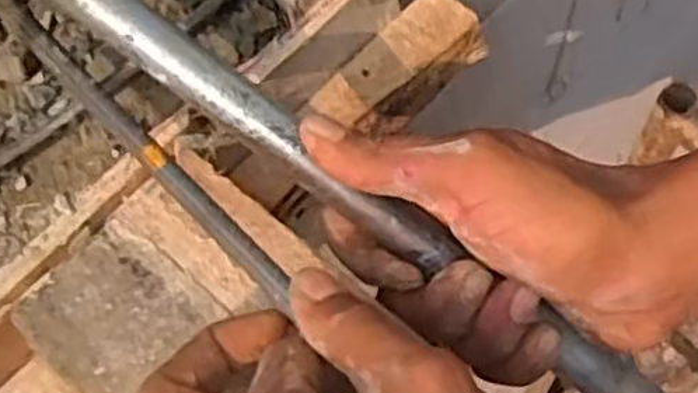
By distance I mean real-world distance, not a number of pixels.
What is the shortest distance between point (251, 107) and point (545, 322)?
0.126 metres

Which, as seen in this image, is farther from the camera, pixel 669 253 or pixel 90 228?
pixel 90 228

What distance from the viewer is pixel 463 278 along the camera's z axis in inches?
12.04

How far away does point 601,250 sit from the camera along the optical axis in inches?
10.93

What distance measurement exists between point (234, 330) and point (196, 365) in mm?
19

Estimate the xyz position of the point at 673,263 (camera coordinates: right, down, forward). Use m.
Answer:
(0.102, 0.021, 0.283)

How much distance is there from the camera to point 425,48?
40.8 centimetres

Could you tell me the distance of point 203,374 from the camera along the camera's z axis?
28.4 centimetres

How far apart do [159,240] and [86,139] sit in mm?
51

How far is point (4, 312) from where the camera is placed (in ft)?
1.092

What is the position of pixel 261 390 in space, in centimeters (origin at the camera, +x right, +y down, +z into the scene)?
(-2.5, 5.5, 25.7)

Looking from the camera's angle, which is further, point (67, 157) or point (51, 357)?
point (67, 157)

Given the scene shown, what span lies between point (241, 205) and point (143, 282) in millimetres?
46

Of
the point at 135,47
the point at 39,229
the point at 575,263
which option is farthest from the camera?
the point at 39,229

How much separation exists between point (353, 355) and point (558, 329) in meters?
0.090

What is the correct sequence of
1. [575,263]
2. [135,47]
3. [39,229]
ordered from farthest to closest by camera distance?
[39,229], [135,47], [575,263]

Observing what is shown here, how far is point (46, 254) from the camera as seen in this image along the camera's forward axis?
33.9 centimetres

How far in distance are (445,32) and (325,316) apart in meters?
0.183

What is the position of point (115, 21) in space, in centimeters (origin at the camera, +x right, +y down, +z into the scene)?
(-7.8, -5.9, 30.6)

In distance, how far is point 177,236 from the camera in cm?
34.0

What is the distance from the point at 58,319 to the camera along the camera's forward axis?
0.326 metres

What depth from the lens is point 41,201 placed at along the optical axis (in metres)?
0.345

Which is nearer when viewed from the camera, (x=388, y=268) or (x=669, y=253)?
(x=669, y=253)
